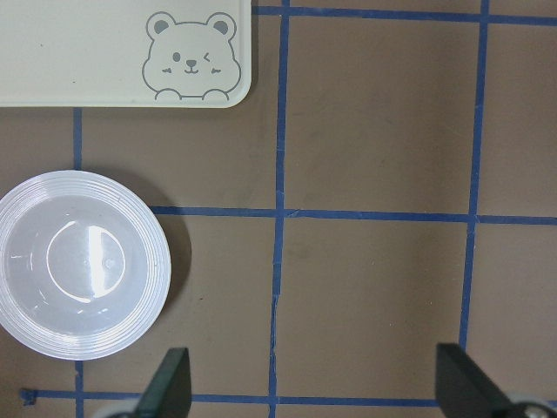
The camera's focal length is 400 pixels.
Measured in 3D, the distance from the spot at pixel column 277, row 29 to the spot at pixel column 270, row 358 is 40 cm.
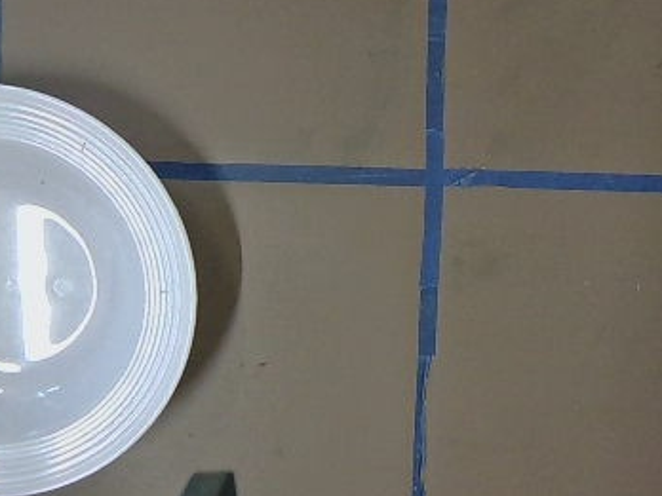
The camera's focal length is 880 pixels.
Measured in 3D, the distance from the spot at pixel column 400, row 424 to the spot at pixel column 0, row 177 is 26 cm.
